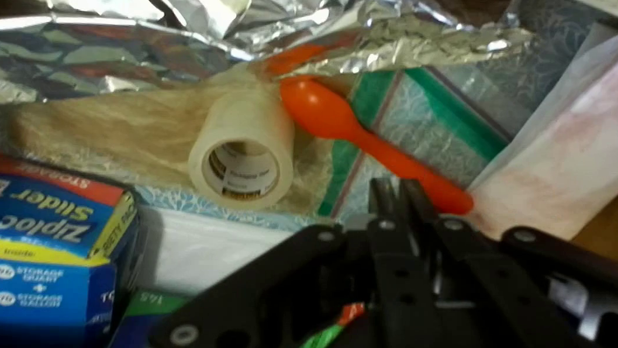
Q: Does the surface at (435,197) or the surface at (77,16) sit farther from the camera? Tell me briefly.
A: The surface at (435,197), I'd say.
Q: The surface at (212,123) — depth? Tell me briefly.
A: 241 mm, roughly.
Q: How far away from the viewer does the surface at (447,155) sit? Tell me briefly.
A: I'd estimate 268 mm.
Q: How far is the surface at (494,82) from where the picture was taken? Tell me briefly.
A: Depth: 241 mm.
